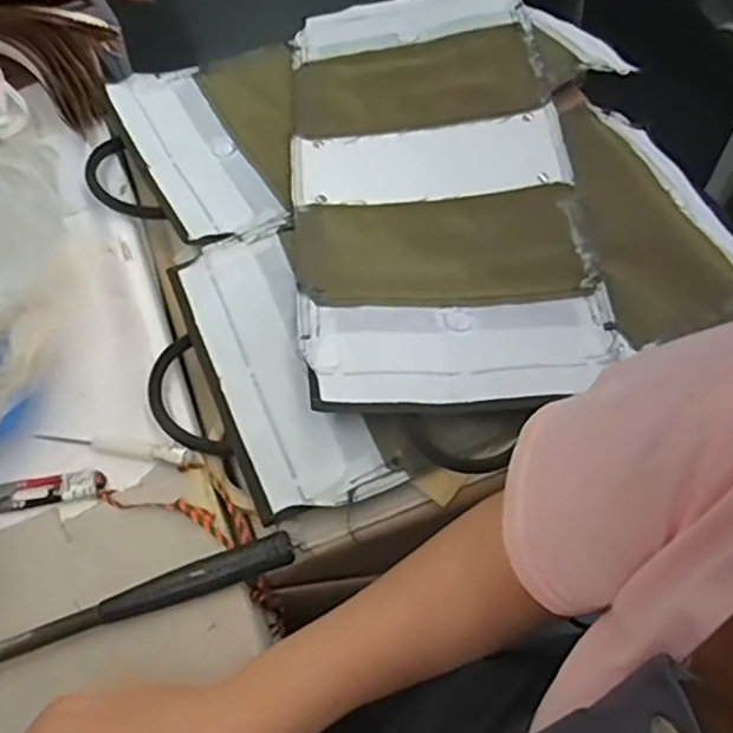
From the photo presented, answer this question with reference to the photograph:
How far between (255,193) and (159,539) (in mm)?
322

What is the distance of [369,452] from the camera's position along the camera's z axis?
1.622 feet

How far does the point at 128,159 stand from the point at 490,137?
34.5 cm

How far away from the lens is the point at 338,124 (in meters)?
0.668

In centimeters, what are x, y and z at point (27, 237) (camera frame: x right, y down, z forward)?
(-23.3, -8.9, 47.4)

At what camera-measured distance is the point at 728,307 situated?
52.3 centimetres

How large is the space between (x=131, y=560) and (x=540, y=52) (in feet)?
1.945

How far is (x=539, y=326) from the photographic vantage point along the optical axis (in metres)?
0.531

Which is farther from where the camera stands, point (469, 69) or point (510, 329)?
point (469, 69)

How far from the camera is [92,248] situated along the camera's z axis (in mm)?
603

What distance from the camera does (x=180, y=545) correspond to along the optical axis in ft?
1.542

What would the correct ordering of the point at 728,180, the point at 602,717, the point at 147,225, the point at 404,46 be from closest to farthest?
the point at 602,717 → the point at 147,225 → the point at 404,46 → the point at 728,180

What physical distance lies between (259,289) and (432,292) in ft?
0.467

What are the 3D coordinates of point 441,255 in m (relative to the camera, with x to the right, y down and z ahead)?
(0.065, -0.096, 0.586)

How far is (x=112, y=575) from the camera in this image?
18.38 inches

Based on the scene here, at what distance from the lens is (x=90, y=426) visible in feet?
1.728

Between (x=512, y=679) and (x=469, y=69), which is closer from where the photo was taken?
(x=512, y=679)

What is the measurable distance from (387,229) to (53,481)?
334 millimetres

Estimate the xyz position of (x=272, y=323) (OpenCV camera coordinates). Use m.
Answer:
(-0.074, -0.034, 0.535)

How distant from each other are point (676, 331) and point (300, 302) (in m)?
0.291

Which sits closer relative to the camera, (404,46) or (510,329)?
(510,329)

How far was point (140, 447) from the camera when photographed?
510mm

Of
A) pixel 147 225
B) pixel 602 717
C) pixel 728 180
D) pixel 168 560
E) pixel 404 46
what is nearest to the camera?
pixel 602 717
